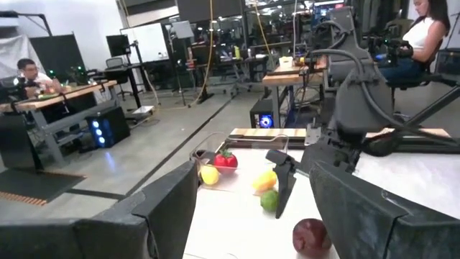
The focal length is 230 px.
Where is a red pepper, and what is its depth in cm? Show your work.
Position in the image: (226, 162)
Endpoints: (214, 162), (237, 162)
Span in pixels = 237 - 214 = 23 px
Physical span ≈ 7.0 cm
Distance = focal length · physical span / span in pixels = 230 · 7.0 / 23 = 70.0 cm
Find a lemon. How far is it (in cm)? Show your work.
Position in the image: (210, 173)
Endpoints: (209, 165), (209, 184)
Span in pixels = 184 - 165 = 19 px
Physical span ≈ 5.3 cm
Distance = focal length · physical span / span in pixels = 230 · 5.3 / 19 = 64.2 cm
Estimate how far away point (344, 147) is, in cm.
33.0
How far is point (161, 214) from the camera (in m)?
0.07
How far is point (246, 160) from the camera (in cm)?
78.7
